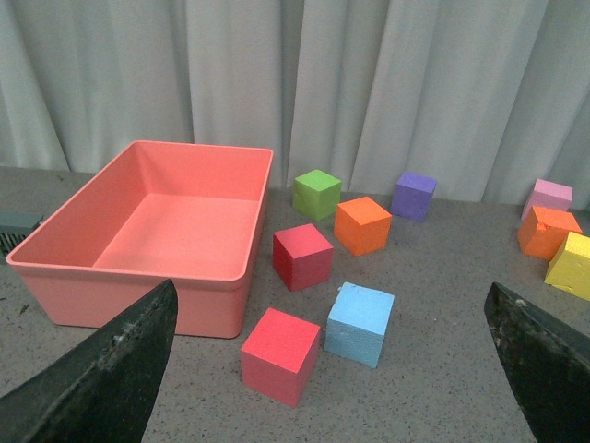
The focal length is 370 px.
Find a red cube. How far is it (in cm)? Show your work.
Location: (301, 251)
Endpoints: (295, 227), (310, 285)
Apparent span = sqrt((310 - 295)**2 + (285 - 227)**2) = 60 px
Physical span ~ 8.1 cm
Depth = focal length * physical span / apparent span = 370 * 8.1 / 60 = 50.0 cm
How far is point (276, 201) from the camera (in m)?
0.69
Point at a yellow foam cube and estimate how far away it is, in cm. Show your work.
Location: (568, 272)
Endpoints: (566, 290), (586, 237)
Apparent span = sqrt((586 - 566)**2 + (290 - 237)**2) = 57 px
Physical span ~ 8.0 cm
Depth = focal length * physical span / apparent span = 370 * 8.0 / 57 = 51.9 cm
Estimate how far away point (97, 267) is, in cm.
50.4
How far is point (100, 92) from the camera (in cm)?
67.6
